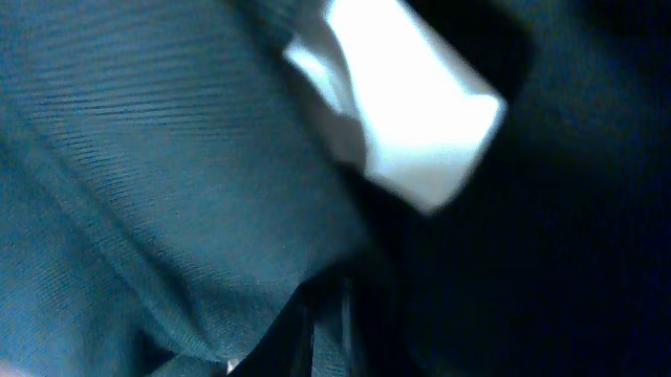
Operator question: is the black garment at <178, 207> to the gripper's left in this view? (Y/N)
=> Y
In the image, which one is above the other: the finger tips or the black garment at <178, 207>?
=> the black garment at <178, 207>
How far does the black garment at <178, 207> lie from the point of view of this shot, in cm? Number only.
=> 9.7
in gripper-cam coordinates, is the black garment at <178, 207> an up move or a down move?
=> up
